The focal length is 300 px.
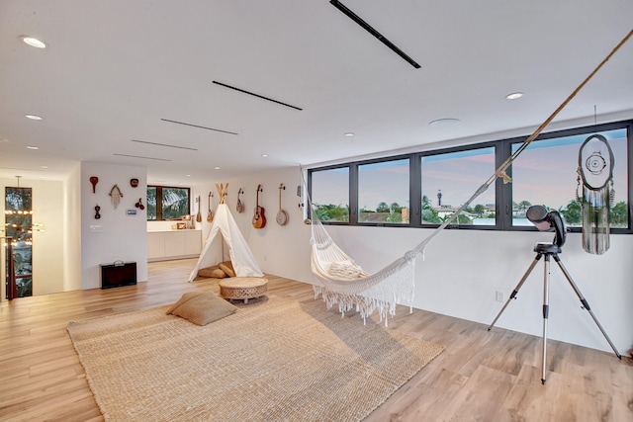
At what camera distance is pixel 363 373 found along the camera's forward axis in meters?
2.32

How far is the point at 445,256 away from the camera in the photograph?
12.1 ft

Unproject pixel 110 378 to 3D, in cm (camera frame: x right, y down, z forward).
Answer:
(-155, 126, 225)

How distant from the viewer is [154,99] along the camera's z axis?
7.57 ft

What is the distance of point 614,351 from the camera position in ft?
8.32

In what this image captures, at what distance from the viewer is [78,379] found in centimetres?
225

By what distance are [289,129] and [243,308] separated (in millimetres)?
2347

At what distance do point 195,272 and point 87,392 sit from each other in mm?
3468

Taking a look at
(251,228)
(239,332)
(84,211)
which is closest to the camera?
(239,332)

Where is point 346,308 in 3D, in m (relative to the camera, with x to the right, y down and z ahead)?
(0.37, 1.20, 3.67)

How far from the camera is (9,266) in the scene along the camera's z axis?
464 cm

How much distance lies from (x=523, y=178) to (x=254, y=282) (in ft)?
11.6

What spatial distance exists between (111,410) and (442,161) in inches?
157

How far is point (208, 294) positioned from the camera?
3.89 metres

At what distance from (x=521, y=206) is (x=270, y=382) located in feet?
9.99

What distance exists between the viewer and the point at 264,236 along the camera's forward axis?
631 cm

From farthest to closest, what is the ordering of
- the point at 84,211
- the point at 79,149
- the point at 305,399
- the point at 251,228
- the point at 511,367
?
the point at 251,228 > the point at 84,211 > the point at 79,149 > the point at 511,367 > the point at 305,399

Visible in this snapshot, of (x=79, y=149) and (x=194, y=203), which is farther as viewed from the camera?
(x=194, y=203)

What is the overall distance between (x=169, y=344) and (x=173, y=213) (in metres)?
6.61

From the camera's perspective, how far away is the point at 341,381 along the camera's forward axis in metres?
2.19

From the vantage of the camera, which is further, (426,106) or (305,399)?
(426,106)

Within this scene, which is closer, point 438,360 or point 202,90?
point 202,90

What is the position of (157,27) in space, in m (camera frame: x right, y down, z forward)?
(-0.75, -0.87, 1.42)
